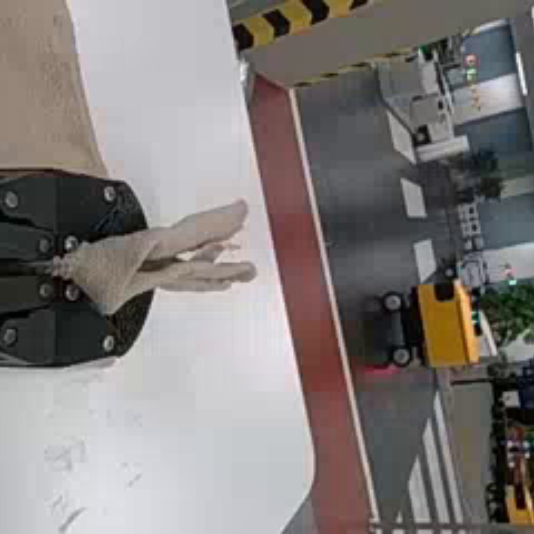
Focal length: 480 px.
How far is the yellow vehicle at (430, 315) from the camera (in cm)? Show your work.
Real size ≈ 68.4 cm
Edge pixels: (427, 286), (436, 366)
Apparent size = √((436 − 427)² + (366 − 286)²) = 81 px
Distance from the camera = focal length × real size ÷ apparent size = 480 × 68.4 ÷ 81 = 405.3 cm
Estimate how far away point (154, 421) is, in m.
0.34
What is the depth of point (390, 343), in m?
4.63
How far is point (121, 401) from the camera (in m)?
0.32
